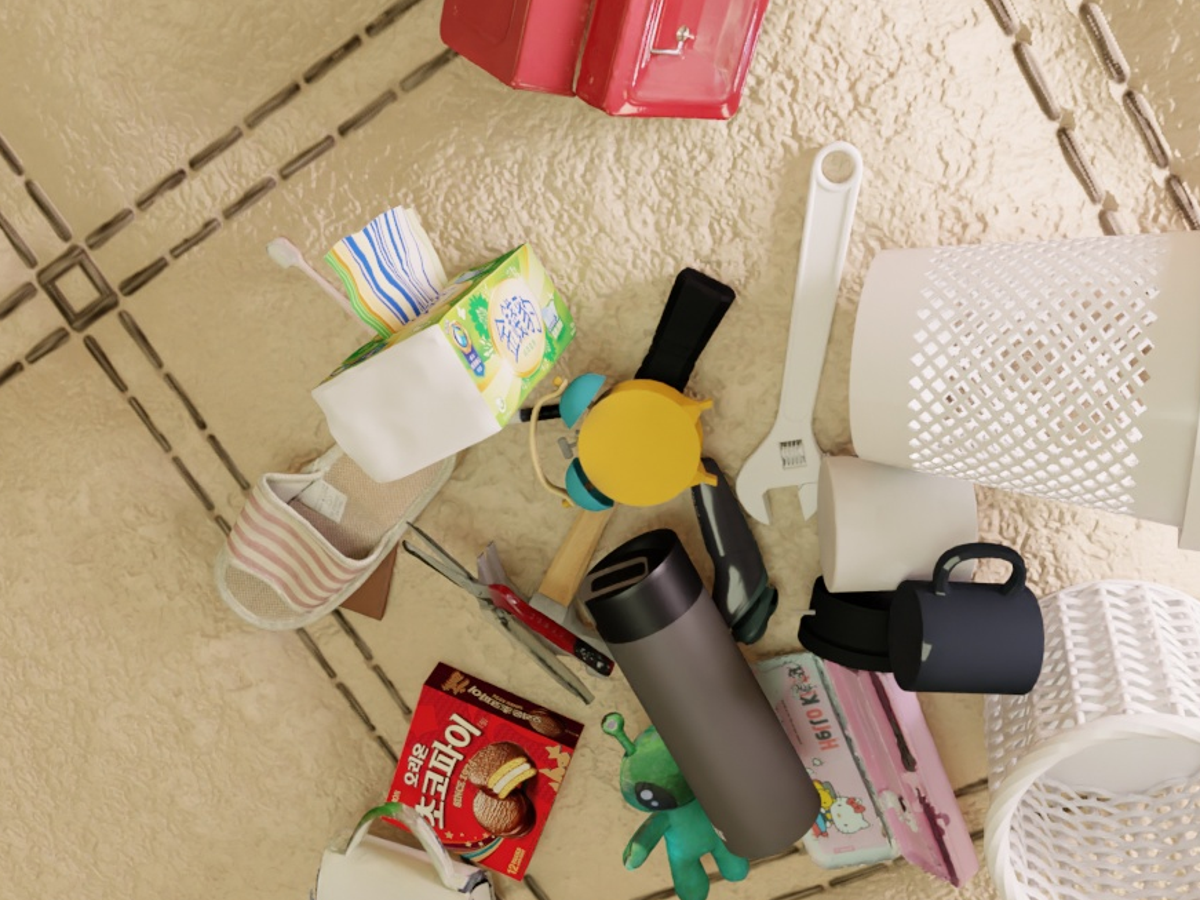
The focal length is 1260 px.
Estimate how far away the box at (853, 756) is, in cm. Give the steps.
Edge pixels: (757, 664), (976, 871)
Real size parallel to the image plane ≈ 23.1 cm
Size in the image = √((976 - 757)² + (871 - 664)²) = 301 px
Depth = focal length · real size / size in the image = 1260 · 23.1 / 301 = 96.7 cm
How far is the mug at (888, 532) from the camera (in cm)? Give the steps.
Edge pixels: (816, 523), (978, 523)
Real size parallel to the image plane ≈ 11.0 cm
Size in the image = 978 - 816 = 162 px
Depth = focal length · real size / size in the image = 1260 · 11.0 / 162 = 85.6 cm
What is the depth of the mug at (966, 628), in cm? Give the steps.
Edge pixels: (888, 624), (1044, 624)
Real size parallel to the image plane ≈ 9.9 cm
Size in the image = 1044 - 888 = 156 px
Depth = focal length · real size / size in the image = 1260 · 9.9 / 156 = 80.0 cm
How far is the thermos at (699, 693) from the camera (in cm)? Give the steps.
Edge pixels: (616, 548), (787, 851)
Real size parallel to the image plane ≈ 25.3 cm
Size in the image = √((787 - 616)² + (851 - 548)²) = 348 px
Depth = focal length · real size / size in the image = 1260 · 25.3 / 348 = 91.6 cm
